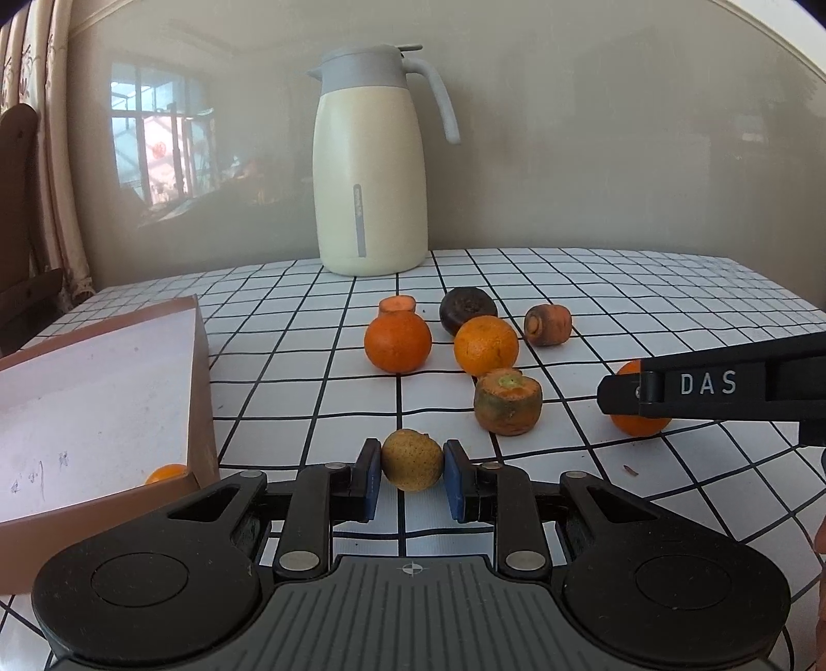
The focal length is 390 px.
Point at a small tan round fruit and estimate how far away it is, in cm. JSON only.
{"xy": [411, 455], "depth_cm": 14.0}
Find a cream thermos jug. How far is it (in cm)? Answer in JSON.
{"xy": [368, 157], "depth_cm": 35.9}
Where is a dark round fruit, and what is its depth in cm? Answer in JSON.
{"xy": [463, 304], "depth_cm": 27.3}
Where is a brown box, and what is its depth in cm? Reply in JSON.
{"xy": [130, 504], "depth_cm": 9.6}
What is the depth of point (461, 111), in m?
0.453
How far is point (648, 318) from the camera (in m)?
0.302
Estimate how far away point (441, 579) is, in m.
0.056
